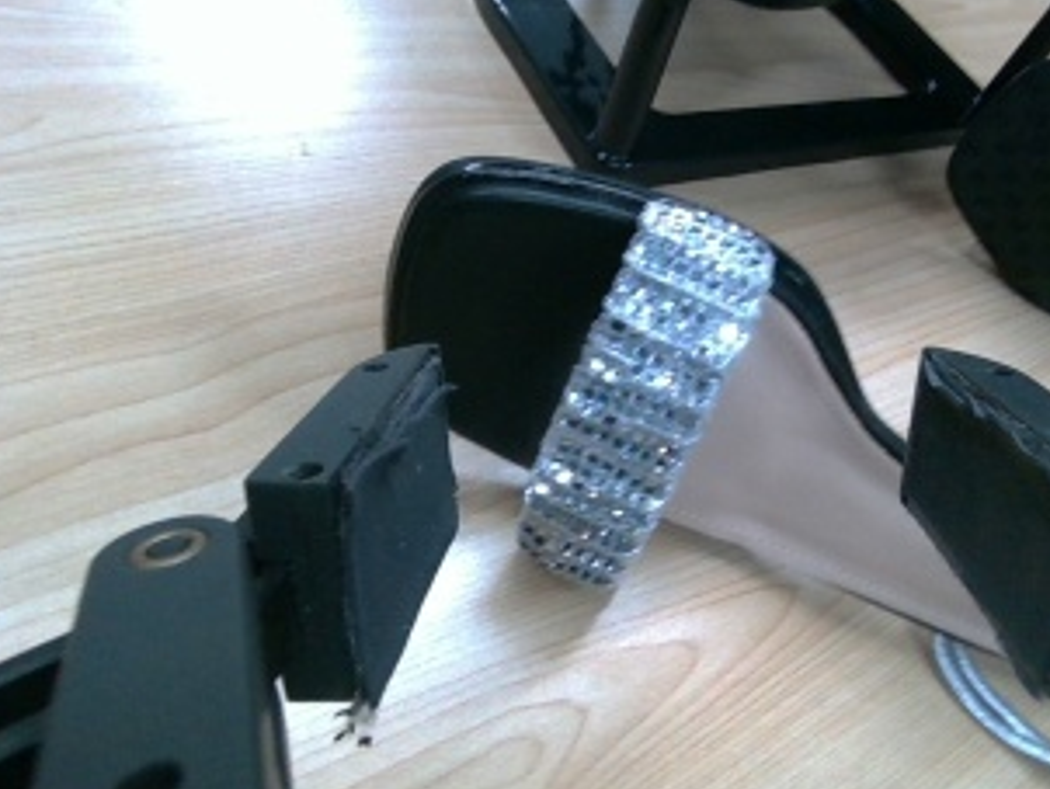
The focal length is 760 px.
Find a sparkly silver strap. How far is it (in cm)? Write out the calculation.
Position in the image: (679, 307)
Endpoints: (577, 368), (702, 423)
Apparent size = √((702 - 577)² + (423 - 368)²) = 137 px
True size ≈ 2.8 cm
Distance = focal length × true size / apparent size = 760 × 2.8 / 137 = 15.5 cm
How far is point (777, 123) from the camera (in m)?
0.341
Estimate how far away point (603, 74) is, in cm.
32.2
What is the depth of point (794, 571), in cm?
23.5
